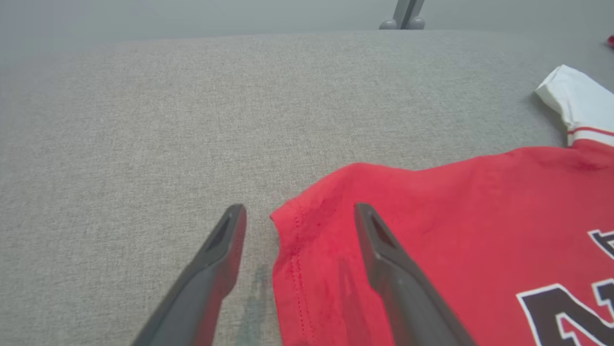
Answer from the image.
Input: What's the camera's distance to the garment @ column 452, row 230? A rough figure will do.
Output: Estimated at 17 cm.
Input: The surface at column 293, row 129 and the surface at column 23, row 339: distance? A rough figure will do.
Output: I get 21 cm.
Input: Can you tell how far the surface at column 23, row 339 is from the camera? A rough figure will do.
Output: Roughly 13 cm from the viewpoint.
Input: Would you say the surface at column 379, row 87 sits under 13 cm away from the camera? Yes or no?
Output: no
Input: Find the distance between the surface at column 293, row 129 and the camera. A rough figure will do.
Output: Somewhere near 22 cm.
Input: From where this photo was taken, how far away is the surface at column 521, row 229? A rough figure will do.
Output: Looks like 18 cm.
